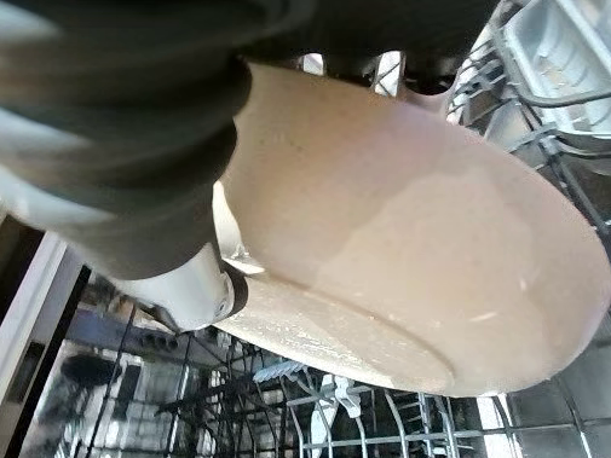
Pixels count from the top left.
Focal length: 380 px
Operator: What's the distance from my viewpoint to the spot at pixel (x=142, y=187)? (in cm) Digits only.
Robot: 5.7
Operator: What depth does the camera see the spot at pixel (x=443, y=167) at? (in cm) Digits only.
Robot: 10.5
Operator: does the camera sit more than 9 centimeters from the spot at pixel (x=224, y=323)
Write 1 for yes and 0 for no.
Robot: 1
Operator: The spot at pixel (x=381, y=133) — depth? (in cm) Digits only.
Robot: 10.0
